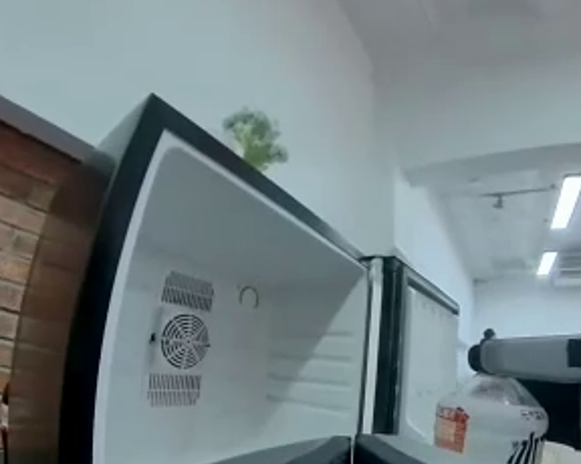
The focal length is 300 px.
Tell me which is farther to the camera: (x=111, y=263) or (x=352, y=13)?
(x=352, y=13)

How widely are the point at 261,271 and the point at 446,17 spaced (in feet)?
7.852

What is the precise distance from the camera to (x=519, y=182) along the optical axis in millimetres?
2665

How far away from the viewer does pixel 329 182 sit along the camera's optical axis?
4.644 ft

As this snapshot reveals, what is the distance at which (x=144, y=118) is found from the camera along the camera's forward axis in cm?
23.2

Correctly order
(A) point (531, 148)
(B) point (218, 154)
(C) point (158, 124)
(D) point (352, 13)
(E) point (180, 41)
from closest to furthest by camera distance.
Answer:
1. (C) point (158, 124)
2. (B) point (218, 154)
3. (E) point (180, 41)
4. (A) point (531, 148)
5. (D) point (352, 13)

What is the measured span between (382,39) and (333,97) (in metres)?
0.896

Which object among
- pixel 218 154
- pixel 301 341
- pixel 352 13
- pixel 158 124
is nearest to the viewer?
pixel 158 124

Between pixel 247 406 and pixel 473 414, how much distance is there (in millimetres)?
445

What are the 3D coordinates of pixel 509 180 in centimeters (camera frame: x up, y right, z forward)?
(62.4, 225.6, 269.7)

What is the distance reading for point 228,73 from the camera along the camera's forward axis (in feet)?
3.280

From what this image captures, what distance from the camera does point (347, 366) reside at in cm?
45.4

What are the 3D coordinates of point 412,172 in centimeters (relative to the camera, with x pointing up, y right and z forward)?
(37.4, 71.4, 172.6)

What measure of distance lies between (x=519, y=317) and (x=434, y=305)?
16.442 ft

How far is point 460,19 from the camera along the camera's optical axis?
1.806 m

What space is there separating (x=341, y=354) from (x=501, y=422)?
0.336 metres

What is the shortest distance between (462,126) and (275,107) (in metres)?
1.115

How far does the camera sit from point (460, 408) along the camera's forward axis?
164 millimetres

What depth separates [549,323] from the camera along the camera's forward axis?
365.7cm

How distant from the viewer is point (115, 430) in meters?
0.342

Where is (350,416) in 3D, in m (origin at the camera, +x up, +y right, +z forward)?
(-0.292, 0.086, 0.419)

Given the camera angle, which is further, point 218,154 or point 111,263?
point 218,154
